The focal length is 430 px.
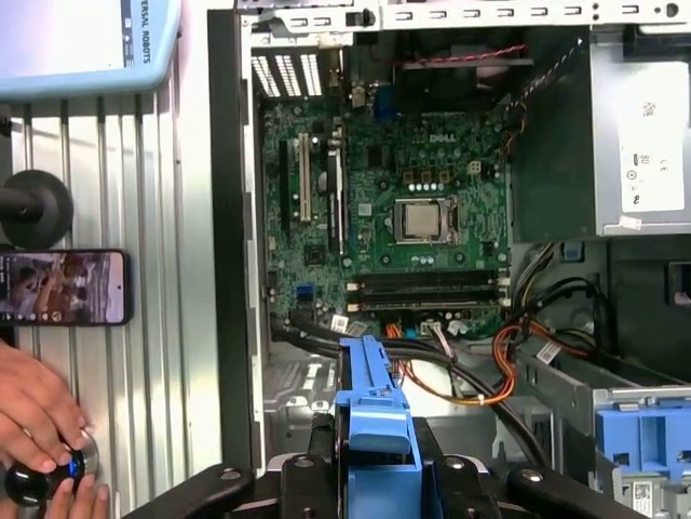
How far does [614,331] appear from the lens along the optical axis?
1.403ft

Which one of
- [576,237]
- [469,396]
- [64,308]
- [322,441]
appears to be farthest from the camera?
[64,308]

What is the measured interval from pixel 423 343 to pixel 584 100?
0.224m

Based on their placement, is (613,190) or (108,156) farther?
(108,156)

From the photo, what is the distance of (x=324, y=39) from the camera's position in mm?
309

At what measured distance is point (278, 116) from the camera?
431mm

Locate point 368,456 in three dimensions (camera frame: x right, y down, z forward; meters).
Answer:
(0.006, 0.053, 0.118)

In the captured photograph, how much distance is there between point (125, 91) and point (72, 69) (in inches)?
2.18

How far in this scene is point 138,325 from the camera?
17.74 inches

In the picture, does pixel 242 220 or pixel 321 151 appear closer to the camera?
pixel 242 220

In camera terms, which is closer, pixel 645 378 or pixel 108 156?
pixel 645 378

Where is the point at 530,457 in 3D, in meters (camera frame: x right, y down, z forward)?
(0.144, 0.150, 0.329)

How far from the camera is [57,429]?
419 millimetres

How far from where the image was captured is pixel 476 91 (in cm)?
33.6

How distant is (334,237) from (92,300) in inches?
10.62

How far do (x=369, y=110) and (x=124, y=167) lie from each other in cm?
26.4

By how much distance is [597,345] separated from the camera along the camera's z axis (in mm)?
418

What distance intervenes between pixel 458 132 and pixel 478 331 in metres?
0.203

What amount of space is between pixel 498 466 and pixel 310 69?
43.3cm

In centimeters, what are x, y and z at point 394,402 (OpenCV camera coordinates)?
(1.6, 4.5, 13.9)

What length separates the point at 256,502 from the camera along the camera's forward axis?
0.319 ft

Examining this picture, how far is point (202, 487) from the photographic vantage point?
3.74 inches

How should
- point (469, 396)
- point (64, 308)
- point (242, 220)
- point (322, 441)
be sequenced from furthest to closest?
point (64, 308) > point (469, 396) > point (242, 220) > point (322, 441)
